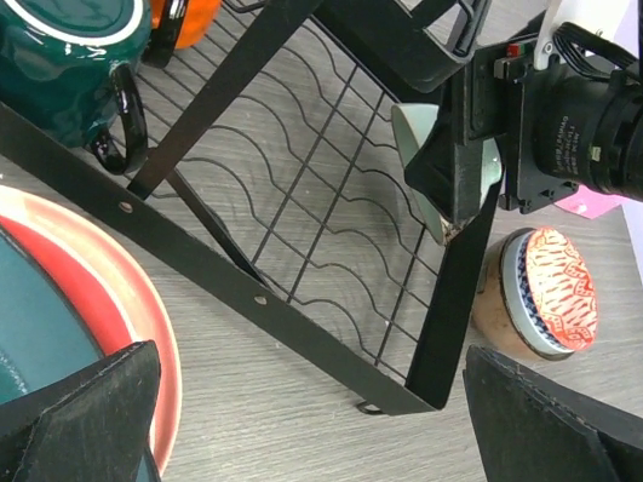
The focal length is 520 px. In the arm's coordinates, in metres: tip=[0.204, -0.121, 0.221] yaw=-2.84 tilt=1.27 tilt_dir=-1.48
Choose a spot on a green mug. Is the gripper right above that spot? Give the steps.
Green mug: pixel (64, 45)
Where the gripper would land: (117, 416)
Error right in the picture ≈ -0.070 m
Error up in the picture ≈ 0.155 m
Picture right, in the arm's axes = (cos(yaw), sin(yaw)) = (cos(-2.84), sin(-2.84)) = (-0.955, -0.297)
Picture up, in the arm's axes = (-sin(yaw), cos(yaw)) = (0.297, -0.955)
Move = error right × picture right + error up × picture up = -0.070 × (-0.955, -0.297) + 0.155 × (0.297, -0.955) = (0.113, -0.127) m
Target = tip + move = (0.204, -0.121) + (0.113, -0.127) = (0.317, -0.248) m
Distance to move = √(0.113² + (-0.127)²) = 0.170 m
Lined up (within 0.02 m)? 0.170 ≥ 0.02, so no
